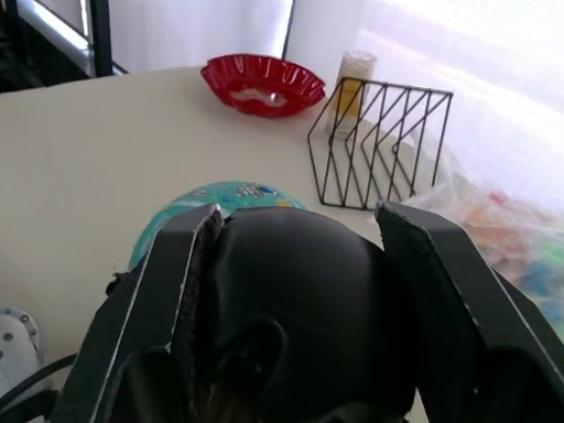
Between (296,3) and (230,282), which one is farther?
(296,3)

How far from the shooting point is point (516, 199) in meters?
0.670

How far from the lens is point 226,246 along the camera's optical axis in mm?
77

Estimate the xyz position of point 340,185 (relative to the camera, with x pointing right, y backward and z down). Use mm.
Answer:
(88, -657, -39)

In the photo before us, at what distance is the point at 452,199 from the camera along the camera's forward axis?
2.076 ft

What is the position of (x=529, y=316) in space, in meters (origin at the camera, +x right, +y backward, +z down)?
(0.035, -0.064, 0.015)

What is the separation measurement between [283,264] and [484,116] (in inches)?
32.28

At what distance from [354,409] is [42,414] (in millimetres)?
288

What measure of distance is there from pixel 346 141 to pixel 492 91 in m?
0.268

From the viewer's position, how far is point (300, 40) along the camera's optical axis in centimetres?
105.0

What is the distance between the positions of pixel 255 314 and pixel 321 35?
1029 mm

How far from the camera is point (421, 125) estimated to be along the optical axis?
33.24 inches

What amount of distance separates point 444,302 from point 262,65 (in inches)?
36.38

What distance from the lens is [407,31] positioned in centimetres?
84.4

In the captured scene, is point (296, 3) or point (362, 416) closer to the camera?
point (362, 416)

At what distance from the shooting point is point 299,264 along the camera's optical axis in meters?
0.072

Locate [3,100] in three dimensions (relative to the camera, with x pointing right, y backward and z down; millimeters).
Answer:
(-488, -720, -194)

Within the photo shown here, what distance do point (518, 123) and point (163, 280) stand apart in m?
0.817

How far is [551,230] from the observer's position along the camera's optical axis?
589mm

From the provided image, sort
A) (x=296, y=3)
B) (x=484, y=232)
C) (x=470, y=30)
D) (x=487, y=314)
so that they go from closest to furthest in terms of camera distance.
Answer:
(x=487, y=314) < (x=484, y=232) < (x=470, y=30) < (x=296, y=3)

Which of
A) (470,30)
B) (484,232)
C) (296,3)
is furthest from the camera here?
(296,3)

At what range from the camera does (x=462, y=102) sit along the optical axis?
80.9cm

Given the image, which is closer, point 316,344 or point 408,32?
point 316,344
